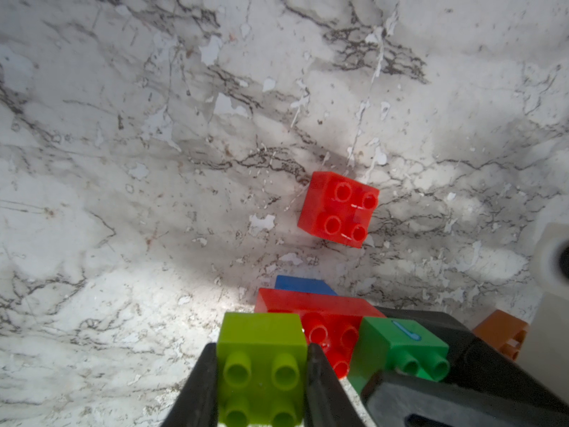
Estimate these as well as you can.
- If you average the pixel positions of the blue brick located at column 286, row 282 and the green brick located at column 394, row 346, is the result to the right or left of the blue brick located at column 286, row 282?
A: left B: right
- B: right
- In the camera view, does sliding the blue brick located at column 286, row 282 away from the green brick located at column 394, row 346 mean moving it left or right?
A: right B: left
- B: left
